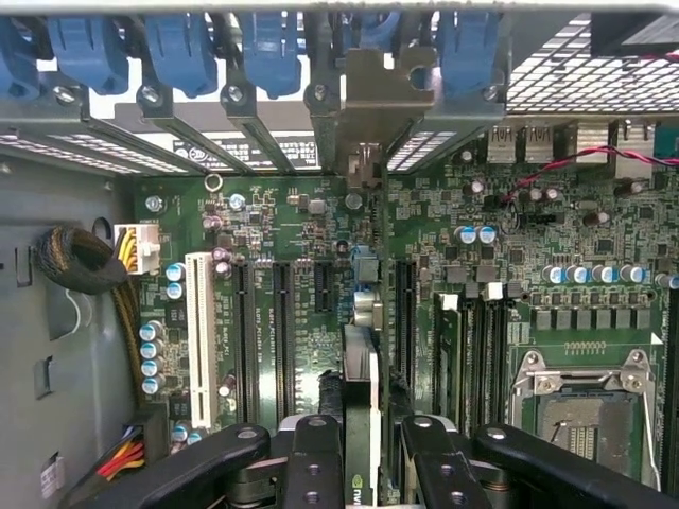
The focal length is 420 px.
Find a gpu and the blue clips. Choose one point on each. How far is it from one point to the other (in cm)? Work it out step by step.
Gpu: at (361, 371), depth: about 13.5 cm
Blue clips: at (179, 48), depth: about 8.5 cm
Difference across the image: about 8.9 cm
Depth difference = 13.5 - 8.5 = 5.0 cm
Total distance = sqrt(difference across the image^2 + depth difference^2) = sqrt(8.9^2 + 5.0^2) = 10.2 cm
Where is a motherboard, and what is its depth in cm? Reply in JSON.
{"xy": [317, 223], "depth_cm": 21.1}
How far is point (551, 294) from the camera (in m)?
0.214
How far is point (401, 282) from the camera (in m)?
0.209
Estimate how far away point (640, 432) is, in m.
0.219
